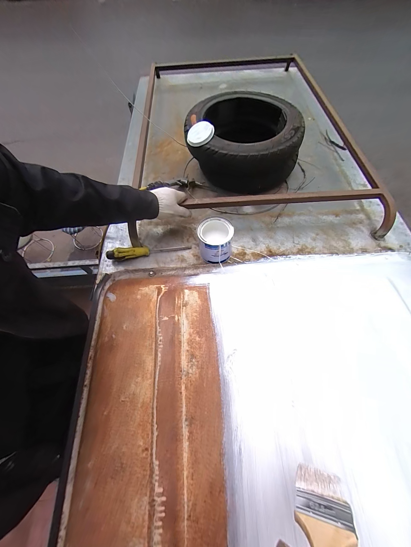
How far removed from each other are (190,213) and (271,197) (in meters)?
0.231

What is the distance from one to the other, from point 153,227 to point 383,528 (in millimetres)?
735

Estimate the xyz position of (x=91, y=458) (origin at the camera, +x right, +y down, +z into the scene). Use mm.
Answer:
(-187, 303, 336)

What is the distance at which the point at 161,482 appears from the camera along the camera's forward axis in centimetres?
30.7

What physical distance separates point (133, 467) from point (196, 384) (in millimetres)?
151

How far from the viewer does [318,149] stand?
77.9cm

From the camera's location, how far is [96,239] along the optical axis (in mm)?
2382

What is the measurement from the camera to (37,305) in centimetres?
27.9

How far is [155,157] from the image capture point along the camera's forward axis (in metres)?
0.784

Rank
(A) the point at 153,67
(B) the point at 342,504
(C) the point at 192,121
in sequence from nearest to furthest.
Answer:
(B) the point at 342,504 < (C) the point at 192,121 < (A) the point at 153,67

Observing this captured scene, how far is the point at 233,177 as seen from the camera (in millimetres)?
632

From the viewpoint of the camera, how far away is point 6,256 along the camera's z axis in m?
0.212

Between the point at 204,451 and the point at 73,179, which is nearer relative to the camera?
the point at 204,451

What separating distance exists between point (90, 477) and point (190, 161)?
869 millimetres

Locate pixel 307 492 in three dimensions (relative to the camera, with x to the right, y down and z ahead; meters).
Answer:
(0.120, 0.260, 0.242)

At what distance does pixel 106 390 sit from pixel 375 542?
450 mm

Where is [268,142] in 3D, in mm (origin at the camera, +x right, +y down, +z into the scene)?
(172, -361, 562)

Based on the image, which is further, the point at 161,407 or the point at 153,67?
the point at 153,67

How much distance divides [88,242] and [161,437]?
2493 millimetres

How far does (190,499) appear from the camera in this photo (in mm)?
301

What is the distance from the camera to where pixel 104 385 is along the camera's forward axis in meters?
0.380

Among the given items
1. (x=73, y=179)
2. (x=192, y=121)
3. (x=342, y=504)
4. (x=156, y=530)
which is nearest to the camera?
(x=342, y=504)

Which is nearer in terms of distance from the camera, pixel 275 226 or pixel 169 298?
pixel 169 298
